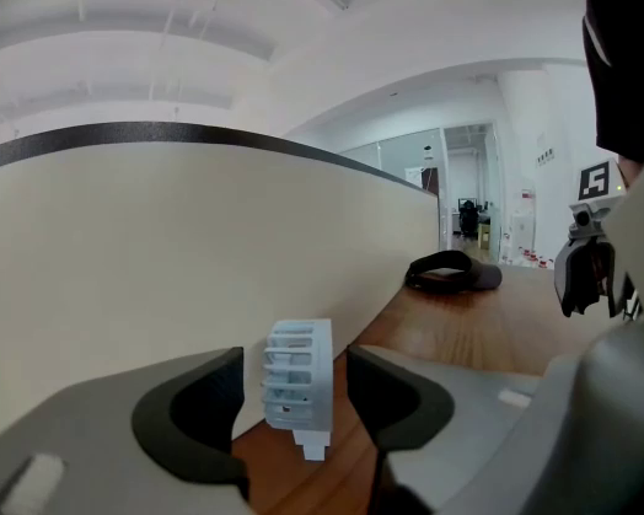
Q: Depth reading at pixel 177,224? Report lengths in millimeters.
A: 95 mm
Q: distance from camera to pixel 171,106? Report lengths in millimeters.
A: 2233 mm
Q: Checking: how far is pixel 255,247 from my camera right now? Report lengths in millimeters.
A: 141 mm
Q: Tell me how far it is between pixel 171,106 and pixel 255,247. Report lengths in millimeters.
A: 4474 mm
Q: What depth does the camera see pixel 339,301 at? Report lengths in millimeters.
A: 239 mm
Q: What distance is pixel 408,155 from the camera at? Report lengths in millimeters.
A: 3213 mm
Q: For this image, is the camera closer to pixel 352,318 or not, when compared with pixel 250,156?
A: no
